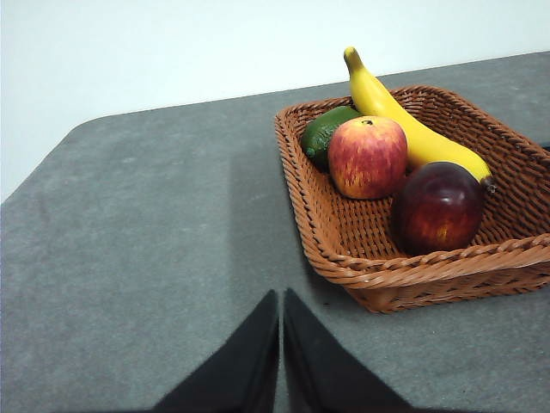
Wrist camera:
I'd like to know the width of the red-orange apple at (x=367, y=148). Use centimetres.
The red-orange apple at (x=367, y=148) has a width of 6.6 centimetres.
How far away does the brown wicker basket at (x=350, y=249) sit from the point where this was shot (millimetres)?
Looking through the camera, the brown wicker basket at (x=350, y=249) is about 305 millimetres away.
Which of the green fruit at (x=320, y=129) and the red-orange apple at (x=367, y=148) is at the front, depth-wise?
Between the green fruit at (x=320, y=129) and the red-orange apple at (x=367, y=148), the lens is nearest to the red-orange apple.
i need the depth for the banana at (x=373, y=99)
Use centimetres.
The estimated depth of the banana at (x=373, y=99) from the camera is 39.8 centimetres.
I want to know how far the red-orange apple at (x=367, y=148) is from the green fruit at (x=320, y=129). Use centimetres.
The straight-line distance between the red-orange apple at (x=367, y=148) and the green fruit at (x=320, y=129) is 7.9 centimetres.
